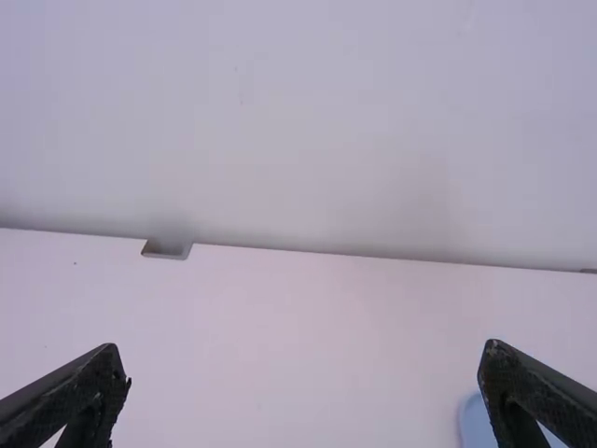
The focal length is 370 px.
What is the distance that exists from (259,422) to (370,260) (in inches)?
9.48

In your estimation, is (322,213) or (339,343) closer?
(339,343)

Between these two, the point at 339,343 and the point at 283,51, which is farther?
the point at 339,343

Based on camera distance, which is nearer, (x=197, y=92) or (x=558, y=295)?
(x=197, y=92)

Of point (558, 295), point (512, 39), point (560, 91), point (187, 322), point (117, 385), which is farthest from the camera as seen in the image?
point (558, 295)

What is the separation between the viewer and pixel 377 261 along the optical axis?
0.487 meters

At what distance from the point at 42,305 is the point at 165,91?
289mm

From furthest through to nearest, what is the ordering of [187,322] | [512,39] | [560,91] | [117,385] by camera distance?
1. [187,322]
2. [560,91]
3. [512,39]
4. [117,385]

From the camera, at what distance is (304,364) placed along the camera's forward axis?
381 millimetres

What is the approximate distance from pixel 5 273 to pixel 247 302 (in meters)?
0.318

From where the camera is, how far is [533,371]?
0.242ft

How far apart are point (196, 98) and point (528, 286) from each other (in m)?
0.455

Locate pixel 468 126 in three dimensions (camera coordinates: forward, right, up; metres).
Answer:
(0.372, 0.173, 0.104)

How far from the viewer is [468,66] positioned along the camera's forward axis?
33.2 cm

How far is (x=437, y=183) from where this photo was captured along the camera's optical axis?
1.388ft

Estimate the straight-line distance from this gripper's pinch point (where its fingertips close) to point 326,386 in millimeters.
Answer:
297

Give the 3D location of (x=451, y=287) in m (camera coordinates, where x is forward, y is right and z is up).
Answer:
(0.455, 0.189, -0.074)

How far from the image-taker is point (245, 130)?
40.3 centimetres

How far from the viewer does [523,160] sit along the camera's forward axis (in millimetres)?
391

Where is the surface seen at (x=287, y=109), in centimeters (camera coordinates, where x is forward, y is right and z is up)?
(38.1, -1.2, 12.3)

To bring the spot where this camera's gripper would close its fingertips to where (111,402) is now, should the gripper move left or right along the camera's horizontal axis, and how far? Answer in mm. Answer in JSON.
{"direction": "left", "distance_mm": 47}

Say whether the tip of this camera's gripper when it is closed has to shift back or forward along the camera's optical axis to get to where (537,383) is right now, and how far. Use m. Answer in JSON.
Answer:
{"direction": "back", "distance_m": 0.023}

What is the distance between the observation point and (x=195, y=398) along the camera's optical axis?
0.354 meters

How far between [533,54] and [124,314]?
1.614ft

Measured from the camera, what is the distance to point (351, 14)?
0.313 meters

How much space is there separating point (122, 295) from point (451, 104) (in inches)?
16.72

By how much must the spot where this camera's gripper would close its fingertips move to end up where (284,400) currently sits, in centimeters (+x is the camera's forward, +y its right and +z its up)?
(25.9, -1.6, -13.3)
